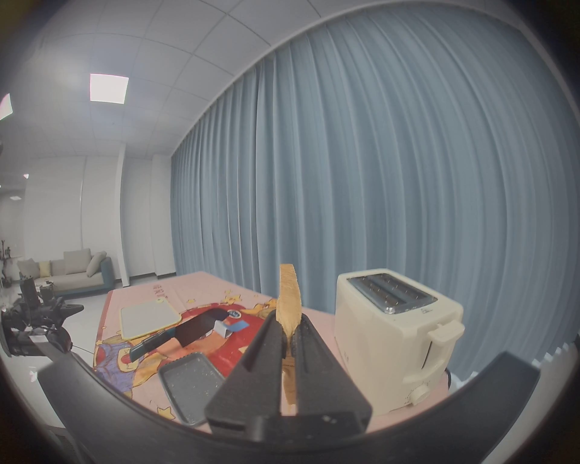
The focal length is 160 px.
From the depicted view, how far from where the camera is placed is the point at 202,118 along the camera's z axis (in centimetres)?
192.1

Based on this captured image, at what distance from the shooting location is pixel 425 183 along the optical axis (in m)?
0.629

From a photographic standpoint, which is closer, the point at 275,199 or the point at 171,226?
the point at 275,199

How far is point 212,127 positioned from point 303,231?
1914 mm

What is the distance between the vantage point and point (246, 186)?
1.315 meters

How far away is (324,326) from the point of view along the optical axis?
1.198 ft

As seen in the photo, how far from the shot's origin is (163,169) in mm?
2821

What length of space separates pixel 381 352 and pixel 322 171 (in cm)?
94.0

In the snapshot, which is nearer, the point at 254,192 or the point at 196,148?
the point at 254,192

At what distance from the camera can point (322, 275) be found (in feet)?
3.250

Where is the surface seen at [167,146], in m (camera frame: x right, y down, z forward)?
(-2.582, -1.788, 2.522)

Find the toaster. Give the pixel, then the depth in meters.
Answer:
(392,335), 0.134 meters

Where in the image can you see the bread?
(289, 299)

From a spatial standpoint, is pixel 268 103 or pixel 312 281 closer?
pixel 312 281

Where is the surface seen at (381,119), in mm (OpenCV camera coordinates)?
(530, -643, 701)

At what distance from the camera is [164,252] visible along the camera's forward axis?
2.909 metres

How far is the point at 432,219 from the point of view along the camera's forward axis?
2.045ft

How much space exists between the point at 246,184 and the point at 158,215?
2.924m

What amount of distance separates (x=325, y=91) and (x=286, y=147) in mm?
509
